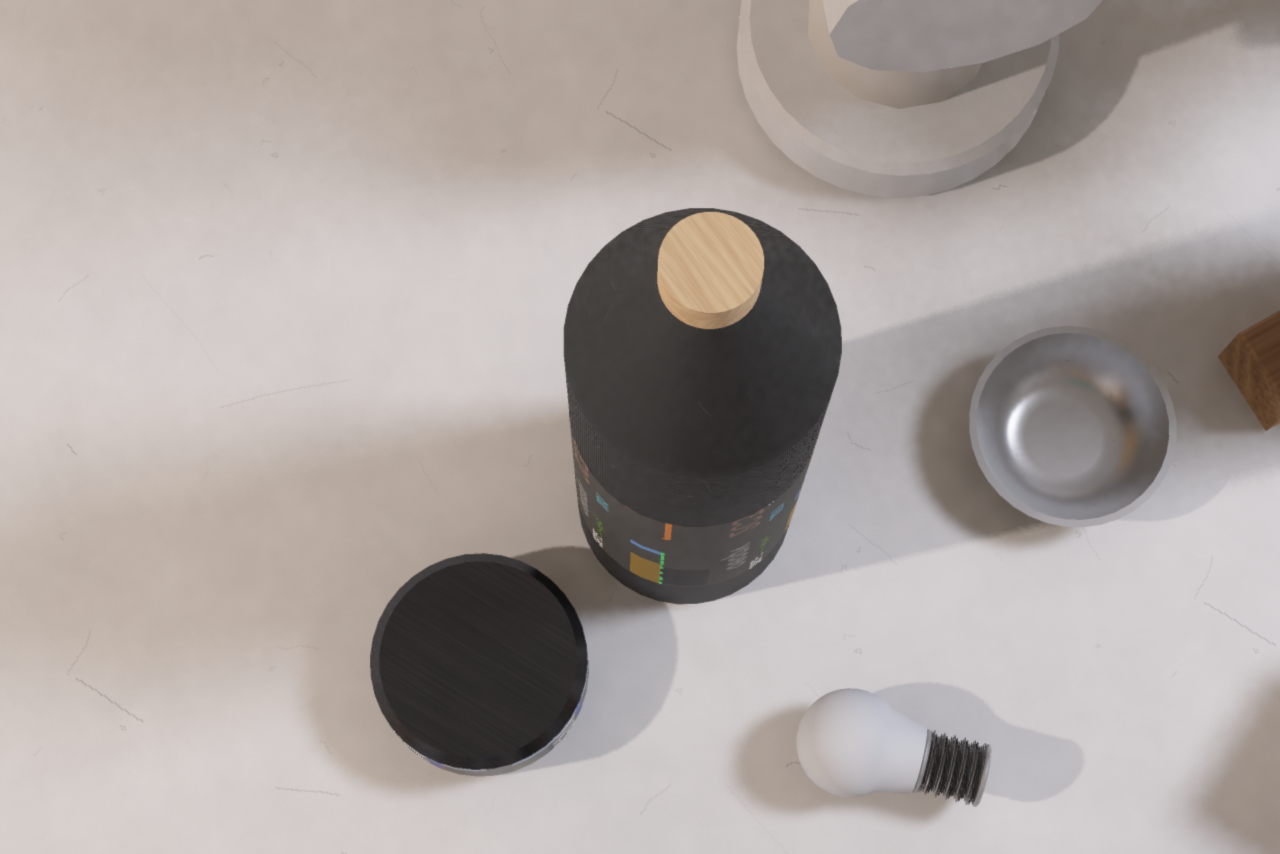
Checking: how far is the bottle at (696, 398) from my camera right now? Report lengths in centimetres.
Roughly 70.4 centimeters

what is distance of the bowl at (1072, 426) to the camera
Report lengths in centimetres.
Roughly 97.0 centimeters

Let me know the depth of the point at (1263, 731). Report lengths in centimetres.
Roughly 94.4 centimeters

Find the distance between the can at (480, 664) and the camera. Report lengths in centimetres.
Roughly 91.4 centimeters

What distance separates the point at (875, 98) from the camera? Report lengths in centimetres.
Roughly 96.7 centimeters

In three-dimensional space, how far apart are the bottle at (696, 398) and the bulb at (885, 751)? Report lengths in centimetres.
Roughly 25.2 centimeters

